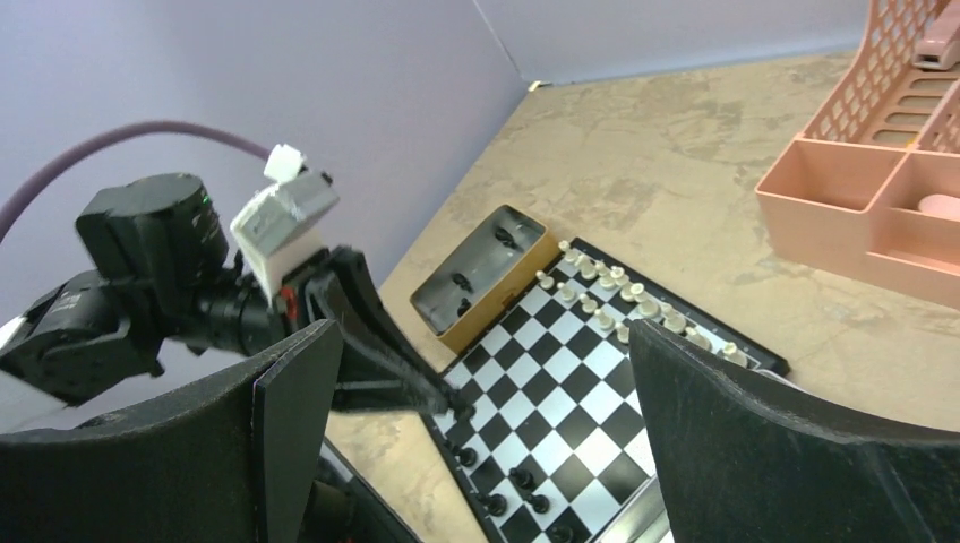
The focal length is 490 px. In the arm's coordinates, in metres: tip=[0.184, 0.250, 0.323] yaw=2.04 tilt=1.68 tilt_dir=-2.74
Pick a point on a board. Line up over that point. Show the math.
Board: pixel (541, 376)
Where the gripper would land: below the picture
Gap right in the picture ≈ -0.122 m
Gap up in the picture ≈ 0.197 m
Picture right, in the arm's axes = (cos(yaw), sin(yaw)) = (cos(2.04), sin(2.04)) = (-0.452, 0.892)
Picture up, in the arm's axes = (-sin(yaw), cos(yaw)) = (-0.892, -0.452)
Move = gap right × picture right + gap up × picture up = -0.122 × (-0.452, 0.892) + 0.197 × (-0.892, -0.452) = (-0.121, -0.198) m
Target = tip + move = (0.184, 0.250) + (-0.121, -0.198) = (0.063, 0.052) m
Length of the move = √((-0.121)² + (-0.198)²) = 0.232 m
Lined up before moving (within 0.02 m)? 0.232 ≥ 0.02, so no
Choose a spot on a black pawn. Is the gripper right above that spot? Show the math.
Black pawn: pixel (495, 502)
Where the gripper would land: below the picture
Gap right in the picture ≈ -0.176 m
Gap up in the picture ≈ 0.079 m
Picture right, in the arm's axes = (cos(yaw), sin(yaw)) = (cos(2.04), sin(2.04)) = (-0.452, 0.892)
Picture up, in the arm's axes = (-sin(yaw), cos(yaw)) = (-0.892, -0.452)
Move = gap right × picture right + gap up × picture up = -0.176 × (-0.452, 0.892) + 0.079 × (-0.892, -0.452) = (0.009, -0.193) m
Target = tip + move = (0.184, 0.250) + (0.009, -0.193) = (0.193, 0.057) m
Length of the move = √(0.009² + (-0.193)²) = 0.193 m
Lined up (within 0.02 m)? 0.193 ≥ 0.02, so no
